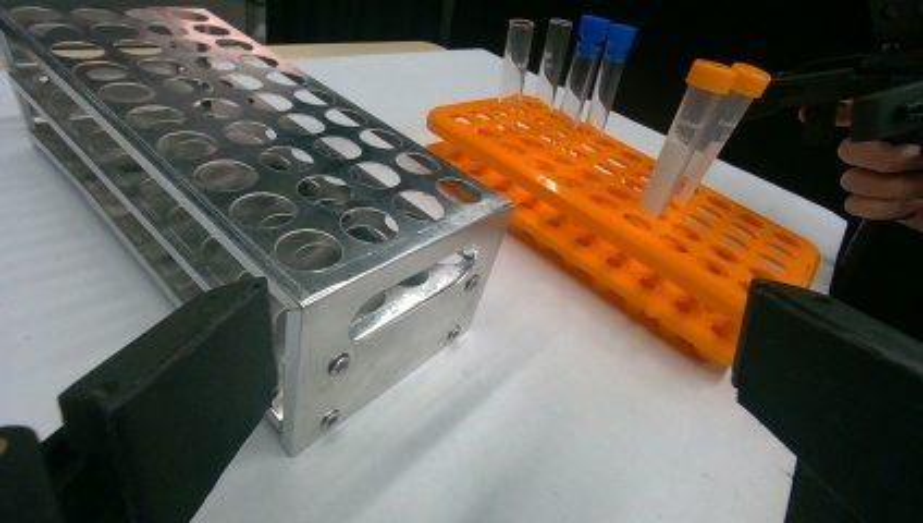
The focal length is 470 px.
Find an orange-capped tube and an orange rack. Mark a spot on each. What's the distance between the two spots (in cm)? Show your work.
Orange-capped tube: at (710, 79), depth ≈ 22.6 cm
Orange rack: at (678, 264), depth ≈ 23.8 cm
Difference across the image ≈ 9.0 cm
Depth difference = 23.8 − 22.6 = 1.2 cm
Distance = √(difference across the image² + depth difference²) = √(9.0² + 1.2²) = 9.1 cm
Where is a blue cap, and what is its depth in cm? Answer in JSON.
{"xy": [619, 31], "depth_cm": 28.9}
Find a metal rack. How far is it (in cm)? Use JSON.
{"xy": [244, 179], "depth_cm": 15.6}
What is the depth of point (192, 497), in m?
0.063
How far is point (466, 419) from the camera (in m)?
0.193
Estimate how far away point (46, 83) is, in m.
0.228
